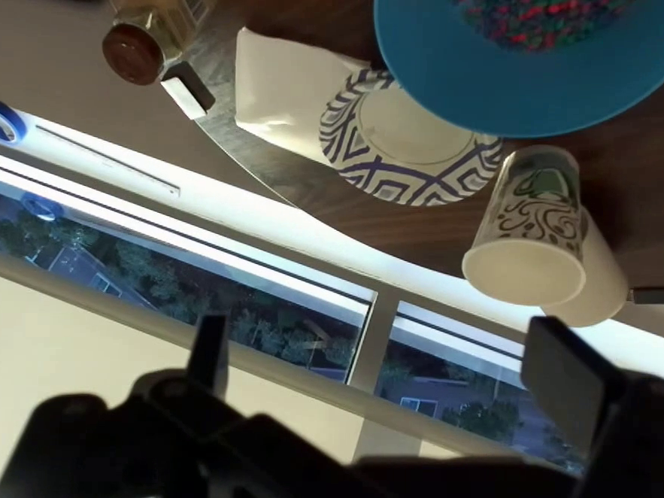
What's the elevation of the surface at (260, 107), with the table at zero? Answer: about 1.8 centimetres
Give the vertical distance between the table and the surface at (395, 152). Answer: about 1.5 centimetres
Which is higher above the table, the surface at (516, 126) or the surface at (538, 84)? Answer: the surface at (516, 126)
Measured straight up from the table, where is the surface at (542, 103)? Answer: about 4.6 centimetres
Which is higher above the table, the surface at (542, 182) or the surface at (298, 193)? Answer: the surface at (542, 182)
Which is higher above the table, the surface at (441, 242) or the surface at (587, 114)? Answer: the surface at (587, 114)
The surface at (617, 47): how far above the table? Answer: about 2.4 centimetres
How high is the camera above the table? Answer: about 36.7 centimetres
